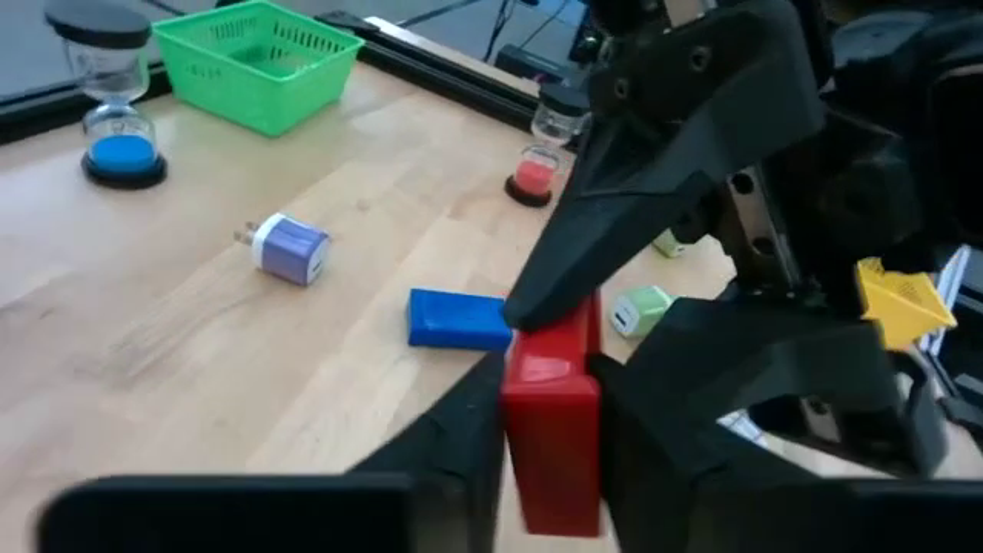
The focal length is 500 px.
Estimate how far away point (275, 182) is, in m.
0.368
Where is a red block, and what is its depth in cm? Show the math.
Location: (550, 392)
Opposite edges: (506, 415), (598, 415)
Span in the image = 598 − 506 = 92 px
Physical span ≈ 1.5 cm
Depth = focal length × physical span ÷ span in the image = 500 × 1.5 ÷ 92 = 8.2 cm
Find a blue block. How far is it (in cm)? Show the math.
Location: (455, 320)
Opposite edges: (457, 348), (461, 293)
Span in the image = √((461 − 457)² + (348 − 293)²) = 55 px
Physical span ≈ 3.5 cm
Depth = focal length × physical span ÷ span in the image = 500 × 3.5 ÷ 55 = 31.8 cm
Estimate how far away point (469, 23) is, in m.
3.345
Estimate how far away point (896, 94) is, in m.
0.113
